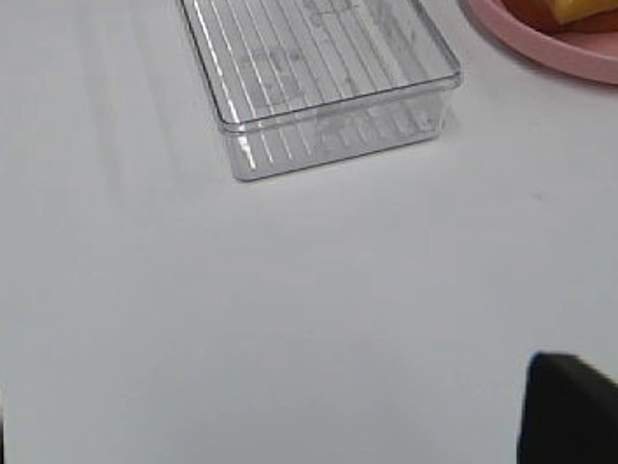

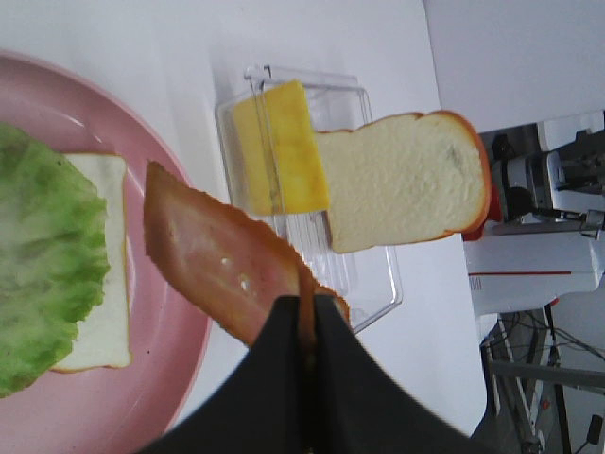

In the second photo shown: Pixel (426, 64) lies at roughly 62.0 centimetres from the camera.
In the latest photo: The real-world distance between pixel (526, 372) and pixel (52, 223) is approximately 280.3 centimetres.
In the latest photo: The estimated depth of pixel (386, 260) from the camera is 40.1 centimetres.
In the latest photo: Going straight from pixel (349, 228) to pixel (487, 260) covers 157.4 centimetres.
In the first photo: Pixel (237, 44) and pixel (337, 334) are 22.3 centimetres apart.
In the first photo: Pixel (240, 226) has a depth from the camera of 45.5 centimetres.
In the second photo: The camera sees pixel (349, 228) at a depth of 38.7 centimetres.
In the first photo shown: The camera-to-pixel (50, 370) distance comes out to 40.0 centimetres.
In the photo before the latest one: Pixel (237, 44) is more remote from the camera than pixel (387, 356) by 14.0 centimetres.
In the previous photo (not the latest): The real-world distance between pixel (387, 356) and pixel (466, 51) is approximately 22.7 centimetres.
